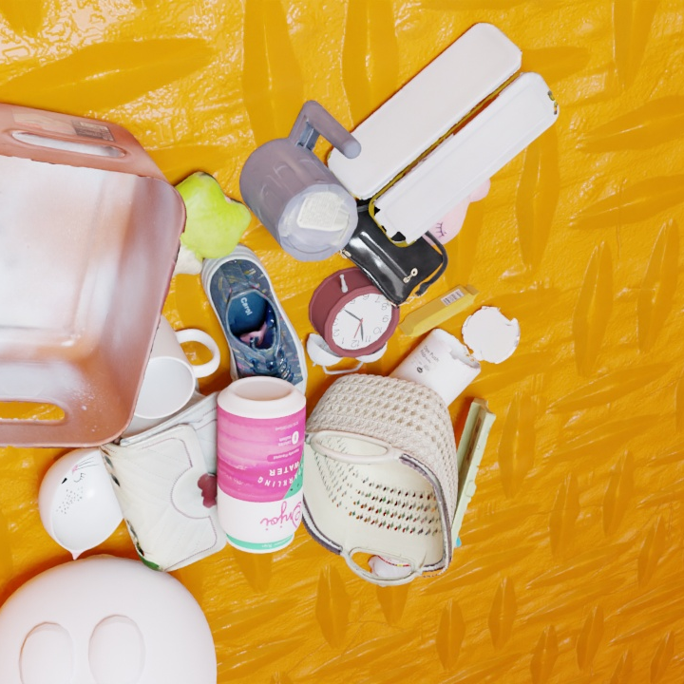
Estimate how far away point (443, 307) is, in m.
1.007
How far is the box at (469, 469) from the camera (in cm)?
108.9
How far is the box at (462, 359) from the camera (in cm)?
102.8
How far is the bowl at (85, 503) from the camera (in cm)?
94.6
